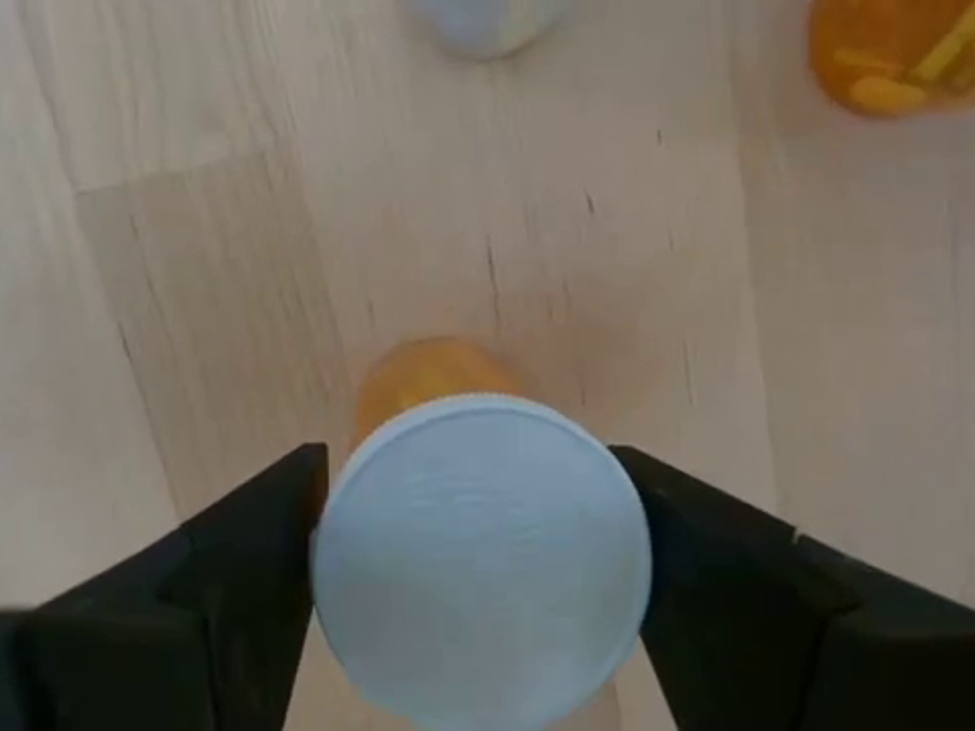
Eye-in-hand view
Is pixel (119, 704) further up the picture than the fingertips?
no
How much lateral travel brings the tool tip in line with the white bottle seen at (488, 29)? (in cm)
0.6 right
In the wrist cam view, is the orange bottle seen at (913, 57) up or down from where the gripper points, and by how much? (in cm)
6.8 up
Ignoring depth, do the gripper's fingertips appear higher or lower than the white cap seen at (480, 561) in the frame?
higher
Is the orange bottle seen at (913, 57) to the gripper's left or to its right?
right
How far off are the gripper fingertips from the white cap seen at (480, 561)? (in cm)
3.0
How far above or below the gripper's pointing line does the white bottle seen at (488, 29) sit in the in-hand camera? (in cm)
7.3 up
